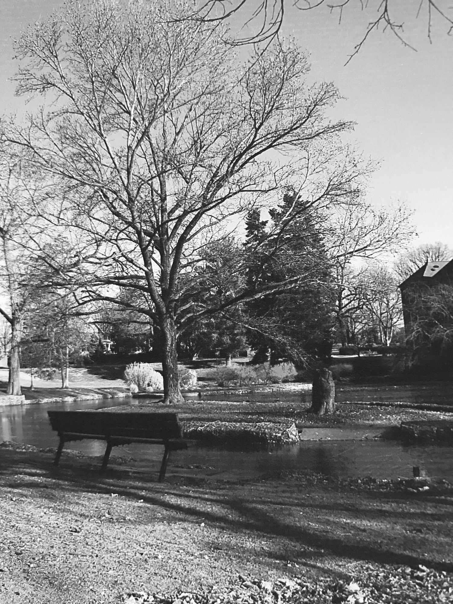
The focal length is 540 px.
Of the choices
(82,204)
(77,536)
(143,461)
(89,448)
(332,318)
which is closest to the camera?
(77,536)

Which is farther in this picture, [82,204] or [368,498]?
[82,204]

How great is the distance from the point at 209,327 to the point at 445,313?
1824cm

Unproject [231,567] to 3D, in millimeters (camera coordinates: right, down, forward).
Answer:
(37, 1960, 3994)

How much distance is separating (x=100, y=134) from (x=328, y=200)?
26.6ft

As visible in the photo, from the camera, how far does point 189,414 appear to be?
15.3m

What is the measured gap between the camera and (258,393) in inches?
1088

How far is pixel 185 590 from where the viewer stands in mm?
3613

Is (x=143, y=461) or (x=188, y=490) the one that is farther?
(x=143, y=461)

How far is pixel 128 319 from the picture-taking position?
22.2 metres

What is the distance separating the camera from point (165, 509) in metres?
5.74

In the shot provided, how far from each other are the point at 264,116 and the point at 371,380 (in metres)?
23.2

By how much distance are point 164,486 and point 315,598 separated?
388cm

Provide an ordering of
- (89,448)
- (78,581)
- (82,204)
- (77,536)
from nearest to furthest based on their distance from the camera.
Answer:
1. (78,581)
2. (77,536)
3. (89,448)
4. (82,204)

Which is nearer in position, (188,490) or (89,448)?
(188,490)

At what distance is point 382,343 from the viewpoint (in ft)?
230

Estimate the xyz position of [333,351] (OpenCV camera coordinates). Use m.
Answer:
(14.01, 6.46, 70.75)

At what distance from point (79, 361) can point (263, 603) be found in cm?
4009

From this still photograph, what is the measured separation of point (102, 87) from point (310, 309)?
55.0 ft

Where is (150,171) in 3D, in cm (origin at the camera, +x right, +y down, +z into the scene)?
(-263, -450, 1862)

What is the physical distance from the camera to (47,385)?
44.3m

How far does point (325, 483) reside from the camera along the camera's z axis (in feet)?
23.9

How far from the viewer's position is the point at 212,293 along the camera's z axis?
67.8ft
